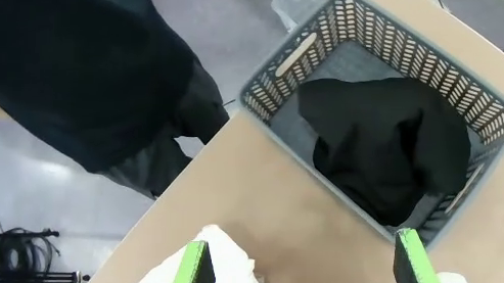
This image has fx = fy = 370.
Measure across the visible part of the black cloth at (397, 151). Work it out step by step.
Physical size ≈ 19.3 cm
Opposite edges: (313, 153), (469, 151)
Size in the image = √((469 − 313)² + (153 − 151)²) = 156 px
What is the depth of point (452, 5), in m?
1.545
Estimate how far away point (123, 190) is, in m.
1.540
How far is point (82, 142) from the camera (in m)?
0.600
